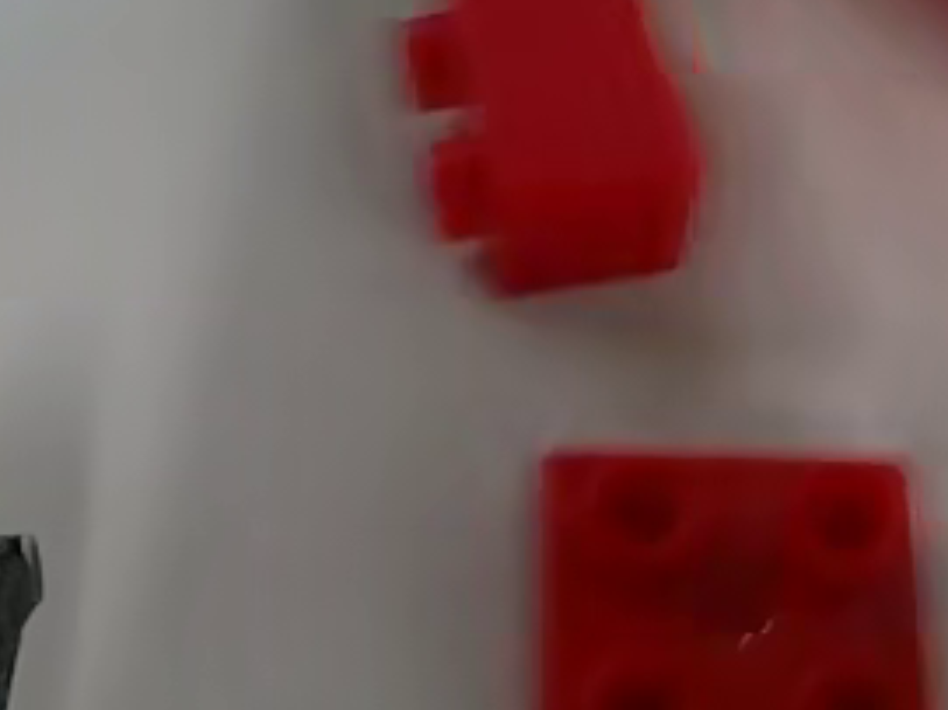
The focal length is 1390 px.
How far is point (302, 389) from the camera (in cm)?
13.8
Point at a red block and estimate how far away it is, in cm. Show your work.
Location: (729, 631)
Edge pixels: (543, 650), (921, 650)
Size in pixels = 921 - 543 = 378 px
Real size ≈ 3.0 cm
Depth = focal length × real size / size in pixels = 1390 × 3.0 / 378 = 11.0 cm
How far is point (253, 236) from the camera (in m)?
0.14
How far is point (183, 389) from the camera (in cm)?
13.9
